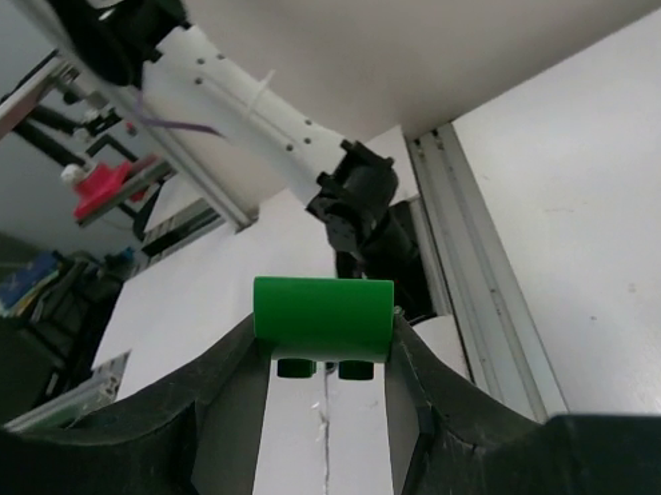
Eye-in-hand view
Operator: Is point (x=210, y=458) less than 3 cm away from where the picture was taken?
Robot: no
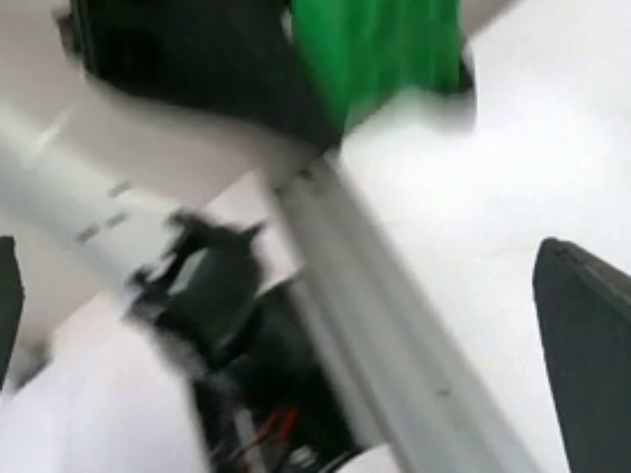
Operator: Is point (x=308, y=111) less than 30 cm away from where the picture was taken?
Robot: yes
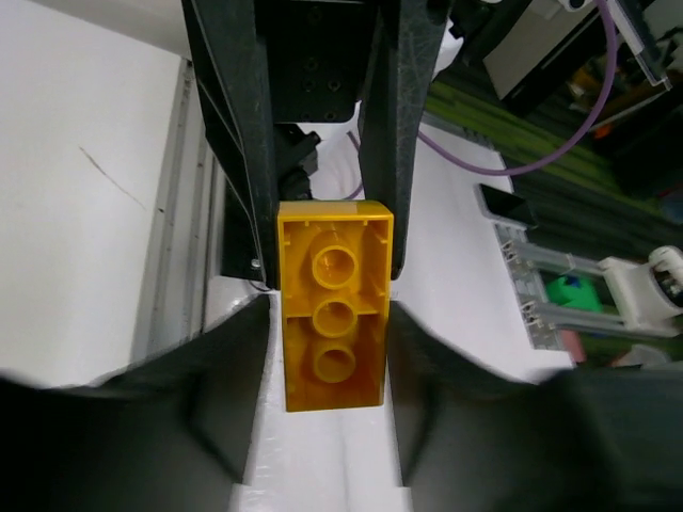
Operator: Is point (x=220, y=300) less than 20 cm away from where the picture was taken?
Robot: no
